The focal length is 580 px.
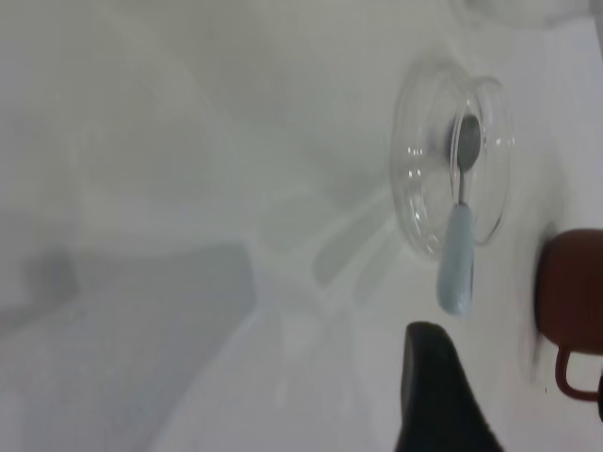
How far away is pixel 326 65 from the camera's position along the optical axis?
19.0cm

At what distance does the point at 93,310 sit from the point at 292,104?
0.283 ft

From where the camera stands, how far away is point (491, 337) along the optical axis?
1.122 ft

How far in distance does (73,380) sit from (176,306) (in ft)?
0.10

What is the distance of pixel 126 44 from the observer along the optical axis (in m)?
0.13

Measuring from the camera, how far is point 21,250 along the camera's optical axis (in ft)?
0.37

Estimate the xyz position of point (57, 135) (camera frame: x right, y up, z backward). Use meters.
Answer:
(-0.051, 0.020, -0.118)

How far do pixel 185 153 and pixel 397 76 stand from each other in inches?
4.49

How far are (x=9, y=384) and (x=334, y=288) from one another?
4.44 inches

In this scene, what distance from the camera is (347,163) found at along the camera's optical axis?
20.4cm

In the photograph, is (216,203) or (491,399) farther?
(491,399)

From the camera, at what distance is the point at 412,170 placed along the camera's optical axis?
9.61 inches

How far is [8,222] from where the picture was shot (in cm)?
11.1

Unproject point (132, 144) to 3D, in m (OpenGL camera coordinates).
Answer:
(-0.040, 0.020, -0.132)

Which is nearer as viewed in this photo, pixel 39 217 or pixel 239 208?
pixel 39 217

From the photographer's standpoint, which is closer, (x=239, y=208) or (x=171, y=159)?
(x=171, y=159)

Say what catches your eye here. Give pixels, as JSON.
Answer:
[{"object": "spoon handle", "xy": [457, 259]}]

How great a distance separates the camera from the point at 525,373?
1.331 ft
